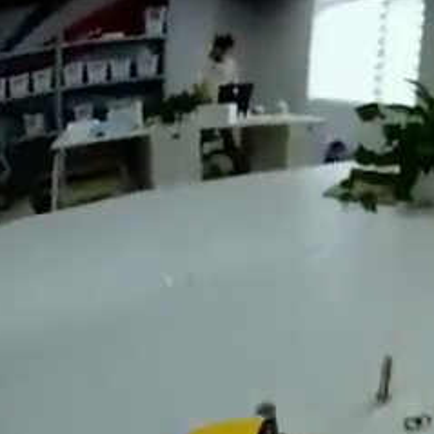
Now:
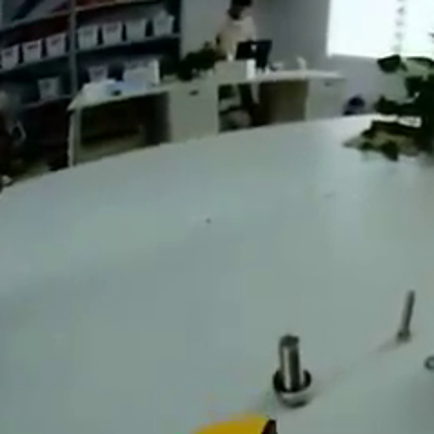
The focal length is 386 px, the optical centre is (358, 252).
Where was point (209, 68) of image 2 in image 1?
[191, 110]
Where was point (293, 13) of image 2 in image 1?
[275, 56]
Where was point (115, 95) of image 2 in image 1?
[98, 136]
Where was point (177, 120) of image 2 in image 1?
[159, 164]
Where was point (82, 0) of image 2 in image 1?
[69, 36]
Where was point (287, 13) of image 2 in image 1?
[269, 56]
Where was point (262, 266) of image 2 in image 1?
[240, 325]
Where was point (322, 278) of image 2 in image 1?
[300, 339]
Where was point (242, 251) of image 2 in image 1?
[220, 309]
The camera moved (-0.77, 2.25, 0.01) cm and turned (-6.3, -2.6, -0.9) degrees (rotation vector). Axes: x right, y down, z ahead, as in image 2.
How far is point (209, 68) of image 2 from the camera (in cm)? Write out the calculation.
Match in image 1: (191, 110)
Lens distortion: too large to triangulate
Estimated depth ≈ 279.6 cm
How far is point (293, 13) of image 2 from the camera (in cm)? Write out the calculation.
Match in image 1: (275, 56)
Lens distortion: too large to triangulate
Estimated depth ≈ 439.2 cm
